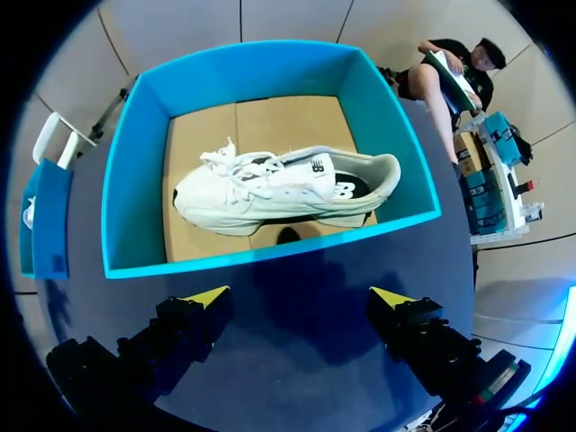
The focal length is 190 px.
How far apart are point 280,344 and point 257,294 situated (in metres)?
0.092

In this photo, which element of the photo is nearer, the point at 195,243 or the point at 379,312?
the point at 379,312

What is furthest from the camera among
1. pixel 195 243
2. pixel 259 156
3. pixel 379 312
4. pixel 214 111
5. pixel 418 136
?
pixel 418 136

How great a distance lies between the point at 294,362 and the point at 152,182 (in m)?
0.372

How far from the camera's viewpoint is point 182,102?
24.8 cm

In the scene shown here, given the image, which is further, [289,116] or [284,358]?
[289,116]

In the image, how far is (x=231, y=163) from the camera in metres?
0.193

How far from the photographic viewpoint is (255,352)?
24.6 centimetres

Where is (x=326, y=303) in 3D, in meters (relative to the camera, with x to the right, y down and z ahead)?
(0.041, 0.129, 0.277)

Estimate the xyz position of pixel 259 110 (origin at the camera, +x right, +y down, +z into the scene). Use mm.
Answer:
(-76, -208, 306)

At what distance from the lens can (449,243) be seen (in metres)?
0.336

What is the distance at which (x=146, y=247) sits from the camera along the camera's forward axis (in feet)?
0.638

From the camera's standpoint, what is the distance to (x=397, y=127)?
0.681ft

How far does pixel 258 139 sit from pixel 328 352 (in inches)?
15.04

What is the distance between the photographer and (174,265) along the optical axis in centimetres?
12.5

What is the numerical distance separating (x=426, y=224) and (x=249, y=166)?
0.348 metres

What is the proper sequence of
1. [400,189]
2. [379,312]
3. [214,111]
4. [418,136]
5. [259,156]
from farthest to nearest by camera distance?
[418,136], [214,111], [400,189], [259,156], [379,312]

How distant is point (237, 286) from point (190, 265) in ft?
0.484

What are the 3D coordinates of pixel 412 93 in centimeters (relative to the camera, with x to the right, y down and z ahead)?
(58.2, -66.5, 68.6)

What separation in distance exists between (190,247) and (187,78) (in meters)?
0.279

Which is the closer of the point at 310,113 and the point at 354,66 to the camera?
the point at 354,66

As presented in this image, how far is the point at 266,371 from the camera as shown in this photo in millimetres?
242

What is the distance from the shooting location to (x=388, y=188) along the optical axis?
0.195 metres
